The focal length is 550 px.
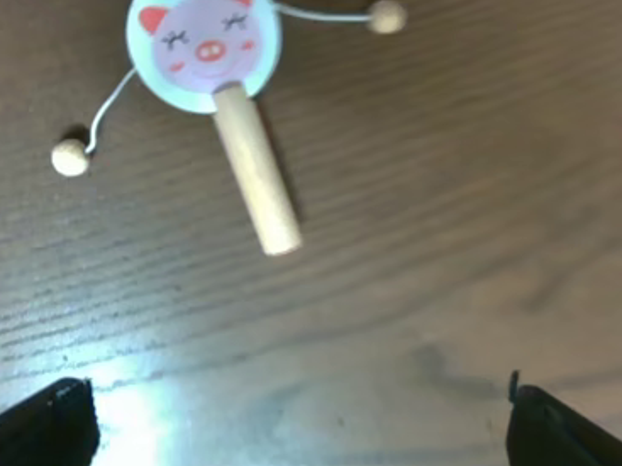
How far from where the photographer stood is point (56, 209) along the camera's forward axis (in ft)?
0.605

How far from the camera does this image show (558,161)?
0.221 meters

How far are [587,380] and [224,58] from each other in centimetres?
20.4

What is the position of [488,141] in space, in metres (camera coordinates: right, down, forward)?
(0.068, -0.035, 0.213)

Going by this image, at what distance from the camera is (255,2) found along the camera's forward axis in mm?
176

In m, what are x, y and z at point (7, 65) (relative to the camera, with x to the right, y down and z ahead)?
(-0.098, -0.054, 0.173)

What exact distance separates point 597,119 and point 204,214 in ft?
0.522

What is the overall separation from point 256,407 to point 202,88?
12.2 centimetres

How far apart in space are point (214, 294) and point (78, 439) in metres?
0.112

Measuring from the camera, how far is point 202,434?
0.212m

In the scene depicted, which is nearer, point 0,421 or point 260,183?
point 0,421

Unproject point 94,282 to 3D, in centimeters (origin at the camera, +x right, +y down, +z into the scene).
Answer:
(-7.7, 1.7, 19.2)

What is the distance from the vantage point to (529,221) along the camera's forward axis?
0.733 feet

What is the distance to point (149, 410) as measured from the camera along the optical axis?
20.6 cm

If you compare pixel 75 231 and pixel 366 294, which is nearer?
pixel 75 231

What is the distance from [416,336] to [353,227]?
0.053 m

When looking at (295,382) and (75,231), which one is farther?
(295,382)

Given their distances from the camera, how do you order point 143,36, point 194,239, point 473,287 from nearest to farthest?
point 143,36 → point 194,239 → point 473,287

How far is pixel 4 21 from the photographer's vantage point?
17.0 centimetres

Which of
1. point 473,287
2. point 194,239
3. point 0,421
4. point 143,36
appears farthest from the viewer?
point 473,287

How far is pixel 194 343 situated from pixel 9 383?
6.6 centimetres

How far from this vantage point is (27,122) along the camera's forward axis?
177 mm

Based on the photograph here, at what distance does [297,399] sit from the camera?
218 mm
